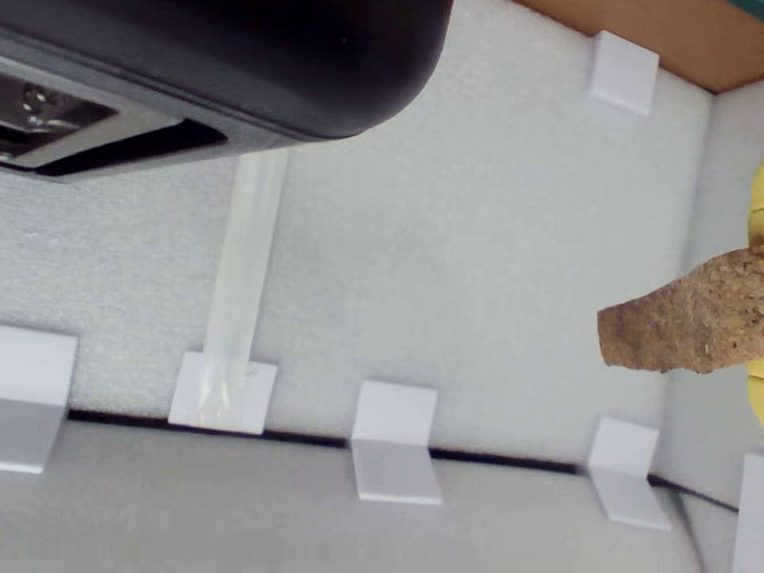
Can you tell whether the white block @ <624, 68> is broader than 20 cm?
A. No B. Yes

A

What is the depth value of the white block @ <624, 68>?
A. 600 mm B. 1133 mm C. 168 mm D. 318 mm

A

